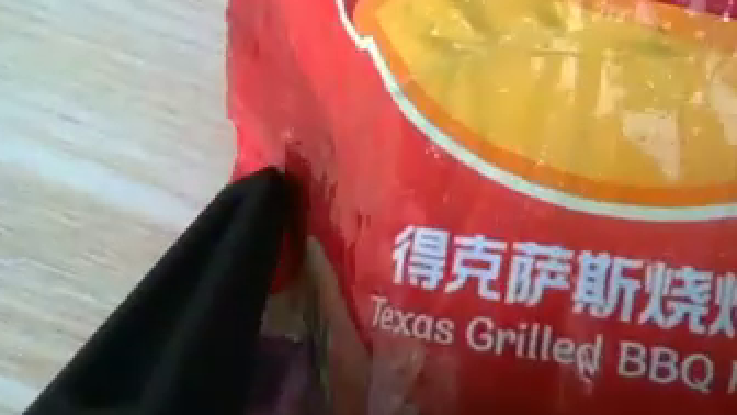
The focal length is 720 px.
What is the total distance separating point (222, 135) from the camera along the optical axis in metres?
0.15

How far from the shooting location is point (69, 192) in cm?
15.0

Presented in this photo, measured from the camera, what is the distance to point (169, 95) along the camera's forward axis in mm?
152

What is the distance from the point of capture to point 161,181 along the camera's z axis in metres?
0.15

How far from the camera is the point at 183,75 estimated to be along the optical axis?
0.15 m

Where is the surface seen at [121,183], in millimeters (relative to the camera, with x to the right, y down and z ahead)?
(-46, -4, 147)

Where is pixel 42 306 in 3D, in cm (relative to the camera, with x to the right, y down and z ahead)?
(-6.0, 1.9, 14.8)

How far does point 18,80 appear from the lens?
0.16 metres

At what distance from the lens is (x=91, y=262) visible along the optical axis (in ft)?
0.48

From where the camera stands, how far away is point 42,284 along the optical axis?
148mm

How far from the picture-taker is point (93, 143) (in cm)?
15.1
